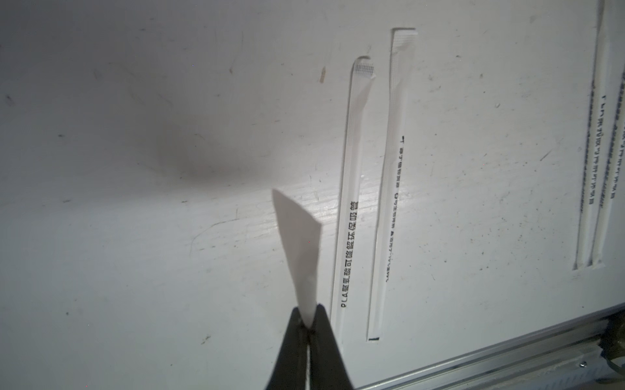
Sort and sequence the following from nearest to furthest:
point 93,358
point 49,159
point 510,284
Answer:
point 49,159
point 93,358
point 510,284

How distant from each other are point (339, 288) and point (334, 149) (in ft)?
0.359

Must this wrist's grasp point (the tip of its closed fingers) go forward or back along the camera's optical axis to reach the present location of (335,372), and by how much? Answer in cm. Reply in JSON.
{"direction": "back", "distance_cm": 3.4}

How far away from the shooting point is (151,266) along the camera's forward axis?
14.9cm

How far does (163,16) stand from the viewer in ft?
0.353

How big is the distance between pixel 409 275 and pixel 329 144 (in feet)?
0.431

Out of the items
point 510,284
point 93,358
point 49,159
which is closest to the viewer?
point 49,159

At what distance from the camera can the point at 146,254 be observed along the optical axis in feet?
0.478

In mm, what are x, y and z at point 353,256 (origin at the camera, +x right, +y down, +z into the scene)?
(36, 49, 174)

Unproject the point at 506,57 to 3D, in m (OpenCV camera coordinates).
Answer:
(0.129, -0.081, 0.142)

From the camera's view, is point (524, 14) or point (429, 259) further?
point (429, 259)

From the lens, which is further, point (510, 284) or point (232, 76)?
point (510, 284)

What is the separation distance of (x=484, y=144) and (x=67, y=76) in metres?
0.255

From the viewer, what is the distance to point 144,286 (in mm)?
153

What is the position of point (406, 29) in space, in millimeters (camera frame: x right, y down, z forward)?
(56, -87, 126)

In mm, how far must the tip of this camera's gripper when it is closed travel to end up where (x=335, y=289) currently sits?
94

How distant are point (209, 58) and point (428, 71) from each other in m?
0.129

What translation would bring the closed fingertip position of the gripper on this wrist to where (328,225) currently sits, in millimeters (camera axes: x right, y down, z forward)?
(15, -27, 65)

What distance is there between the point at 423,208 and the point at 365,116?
0.279 feet

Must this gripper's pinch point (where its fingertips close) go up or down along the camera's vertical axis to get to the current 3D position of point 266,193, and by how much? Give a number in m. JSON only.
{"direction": "up", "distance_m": 0.049}

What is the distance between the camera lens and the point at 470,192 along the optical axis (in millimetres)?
173

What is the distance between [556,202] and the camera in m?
0.192

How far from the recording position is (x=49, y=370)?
0.535 ft

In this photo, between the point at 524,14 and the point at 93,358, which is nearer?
the point at 524,14

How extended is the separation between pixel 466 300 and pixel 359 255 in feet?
0.432

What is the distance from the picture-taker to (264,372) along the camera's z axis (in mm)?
202

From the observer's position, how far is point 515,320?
0.786ft
